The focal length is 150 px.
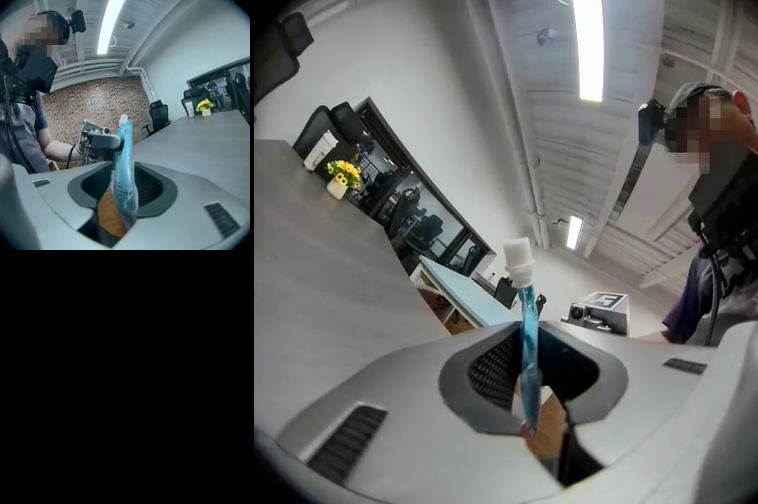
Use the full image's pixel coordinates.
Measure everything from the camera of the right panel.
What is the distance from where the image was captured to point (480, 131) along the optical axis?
1720 mm

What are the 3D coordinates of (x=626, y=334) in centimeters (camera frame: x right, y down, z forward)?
(15.7, 11.5, 14.7)

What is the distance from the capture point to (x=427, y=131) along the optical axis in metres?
1.276

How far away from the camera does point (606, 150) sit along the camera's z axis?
1358mm

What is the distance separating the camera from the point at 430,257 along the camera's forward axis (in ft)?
8.774

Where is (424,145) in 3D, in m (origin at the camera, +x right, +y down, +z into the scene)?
(-0.940, -1.152, 1.356)

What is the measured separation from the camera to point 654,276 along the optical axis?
90.23 inches

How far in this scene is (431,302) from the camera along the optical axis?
2.154 m

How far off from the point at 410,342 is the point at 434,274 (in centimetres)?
72.2

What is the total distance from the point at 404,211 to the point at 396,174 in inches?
27.10

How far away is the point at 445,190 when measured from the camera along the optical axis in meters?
1.861

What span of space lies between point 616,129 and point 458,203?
2.279m

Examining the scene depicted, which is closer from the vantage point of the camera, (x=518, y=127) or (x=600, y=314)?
(x=600, y=314)

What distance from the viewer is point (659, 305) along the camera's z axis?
8.197 feet

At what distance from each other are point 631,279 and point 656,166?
3.211 meters

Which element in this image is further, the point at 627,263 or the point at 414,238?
the point at 627,263

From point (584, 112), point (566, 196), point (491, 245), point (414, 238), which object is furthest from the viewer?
point (491, 245)
